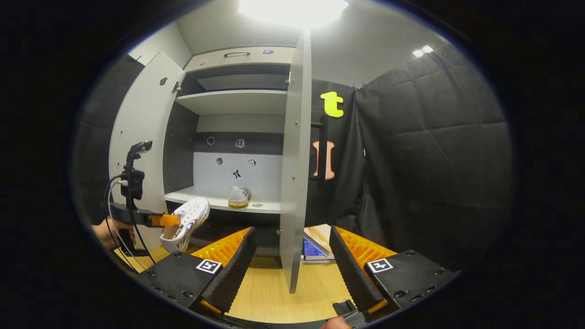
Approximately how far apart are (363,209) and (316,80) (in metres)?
1.25

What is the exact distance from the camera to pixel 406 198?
62.5cm

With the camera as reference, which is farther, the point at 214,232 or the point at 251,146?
the point at 251,146

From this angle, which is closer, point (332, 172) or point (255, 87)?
point (255, 87)

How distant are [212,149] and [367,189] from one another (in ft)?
3.56

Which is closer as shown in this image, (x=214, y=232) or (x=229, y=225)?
(x=214, y=232)

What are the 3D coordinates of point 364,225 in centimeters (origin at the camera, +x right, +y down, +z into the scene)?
(55.3, 50.4, 95.0)

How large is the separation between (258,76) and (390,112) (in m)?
0.77

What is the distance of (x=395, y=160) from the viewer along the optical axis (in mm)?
709

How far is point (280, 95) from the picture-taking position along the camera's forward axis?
1.518ft

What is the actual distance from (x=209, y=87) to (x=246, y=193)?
0.62m

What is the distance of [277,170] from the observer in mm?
722

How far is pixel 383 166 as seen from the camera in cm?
82.3

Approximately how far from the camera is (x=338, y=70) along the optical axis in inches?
39.22

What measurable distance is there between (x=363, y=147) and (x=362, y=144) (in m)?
0.03

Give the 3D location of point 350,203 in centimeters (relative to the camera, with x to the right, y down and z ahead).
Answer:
(45.4, 31.3, 105.3)

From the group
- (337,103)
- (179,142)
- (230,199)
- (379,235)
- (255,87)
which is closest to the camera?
(230,199)

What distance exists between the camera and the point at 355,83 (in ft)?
3.50

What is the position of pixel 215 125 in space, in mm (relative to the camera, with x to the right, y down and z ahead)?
(-403, -253, 664)

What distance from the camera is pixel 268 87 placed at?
61.0 centimetres

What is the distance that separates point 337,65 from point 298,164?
1.34 meters

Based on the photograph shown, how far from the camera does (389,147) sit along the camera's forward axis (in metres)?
0.75

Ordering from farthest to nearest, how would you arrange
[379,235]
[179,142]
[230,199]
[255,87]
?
[379,235], [255,87], [179,142], [230,199]
